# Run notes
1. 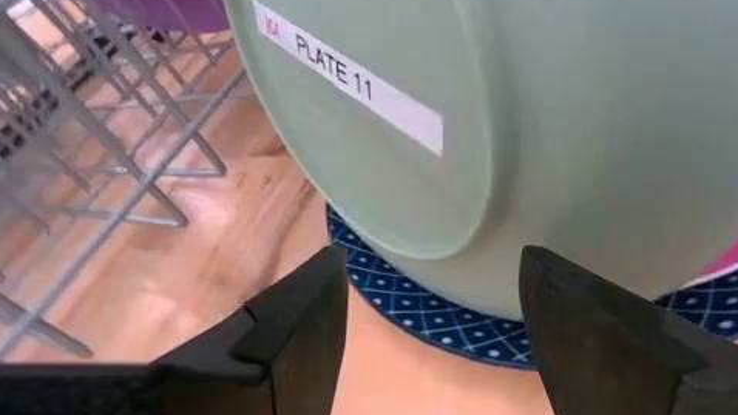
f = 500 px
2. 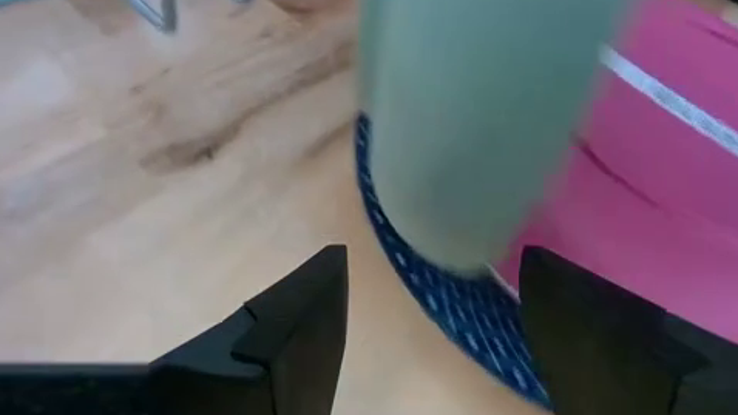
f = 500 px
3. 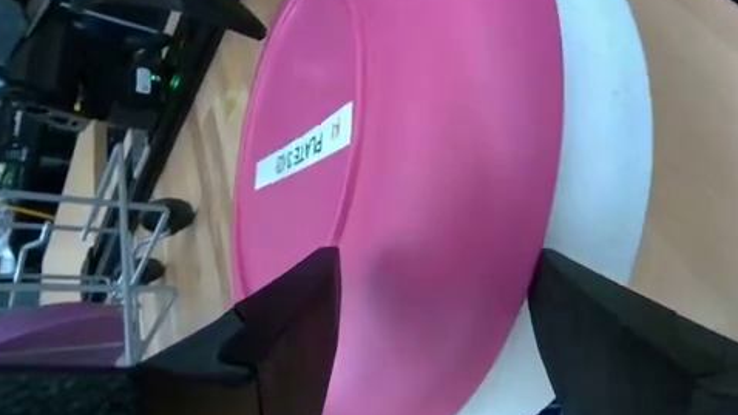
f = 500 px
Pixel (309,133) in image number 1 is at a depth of 18 cm.
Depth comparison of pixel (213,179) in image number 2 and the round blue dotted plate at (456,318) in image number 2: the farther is pixel (213,179) in image number 2.
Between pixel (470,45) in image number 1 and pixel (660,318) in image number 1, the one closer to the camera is pixel (660,318) in image number 1.
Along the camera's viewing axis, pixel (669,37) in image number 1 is 9 cm out.
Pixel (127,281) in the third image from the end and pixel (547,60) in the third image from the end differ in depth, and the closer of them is pixel (547,60) in the third image from the end.
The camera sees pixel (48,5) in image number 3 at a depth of 19 cm.
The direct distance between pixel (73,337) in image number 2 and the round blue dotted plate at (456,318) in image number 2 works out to 12 cm.
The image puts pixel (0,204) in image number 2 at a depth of 18 cm.
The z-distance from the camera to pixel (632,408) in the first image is 7 cm.
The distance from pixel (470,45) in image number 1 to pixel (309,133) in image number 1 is 10 cm.
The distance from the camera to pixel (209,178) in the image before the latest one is 20 cm.
